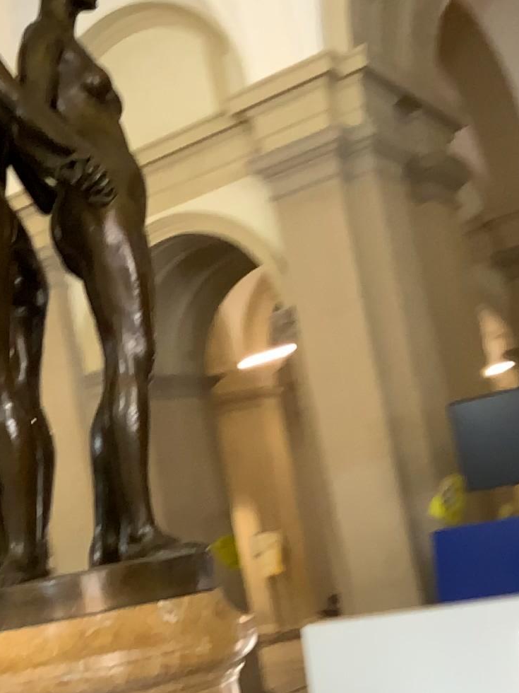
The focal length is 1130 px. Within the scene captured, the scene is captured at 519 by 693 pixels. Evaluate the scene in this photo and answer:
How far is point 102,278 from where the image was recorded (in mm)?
1653

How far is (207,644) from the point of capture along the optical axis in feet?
4.86

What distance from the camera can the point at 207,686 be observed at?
4.85 ft

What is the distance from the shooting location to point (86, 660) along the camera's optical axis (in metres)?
1.40

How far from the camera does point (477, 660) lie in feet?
15.2

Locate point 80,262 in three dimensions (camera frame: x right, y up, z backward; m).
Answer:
(-0.26, 0.12, -1.66)

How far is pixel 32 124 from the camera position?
159 cm

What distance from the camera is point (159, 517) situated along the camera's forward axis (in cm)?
173

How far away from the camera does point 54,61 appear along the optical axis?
68.5 inches

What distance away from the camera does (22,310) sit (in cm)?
178
